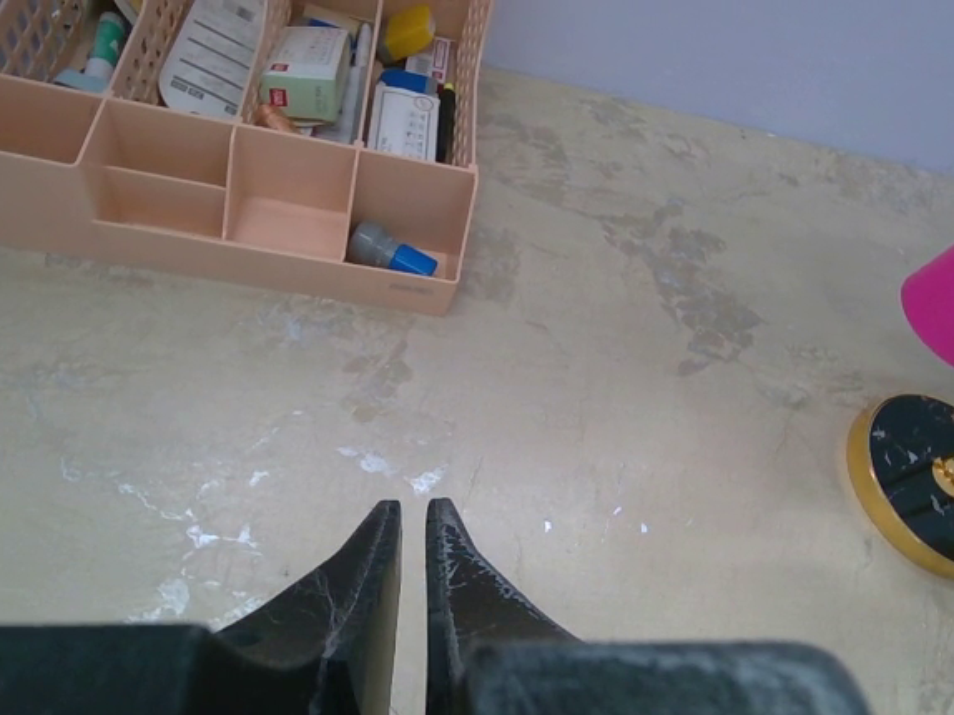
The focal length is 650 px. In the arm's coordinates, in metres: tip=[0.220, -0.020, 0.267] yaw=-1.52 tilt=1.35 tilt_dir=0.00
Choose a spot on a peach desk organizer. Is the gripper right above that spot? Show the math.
Peach desk organizer: at (118, 178)
Spot straight below the gripper: (338, 664)
Gap right in the image ≈ -0.169 m
Gap up in the image ≈ 0.283 m
Image right, in the arm's axes = (cos(yaw), sin(yaw)) = (cos(-1.52), sin(-1.52)) = (0.051, -0.999)
Image up, in the arm's axes = (-sin(yaw), cos(yaw)) = (0.999, 0.051)
Move = gap right × image right + gap up × image up = -0.169 × (0.051, -0.999) + 0.283 × (0.999, 0.051) = (0.274, 0.183) m
Target = tip + move = (0.220, -0.020) + (0.274, 0.183) = (0.494, 0.163) m
Distance to move = √(0.274² + 0.183²) = 0.329 m
Lined up (within 0.02 m)? 0.329 ≥ 0.02, so no
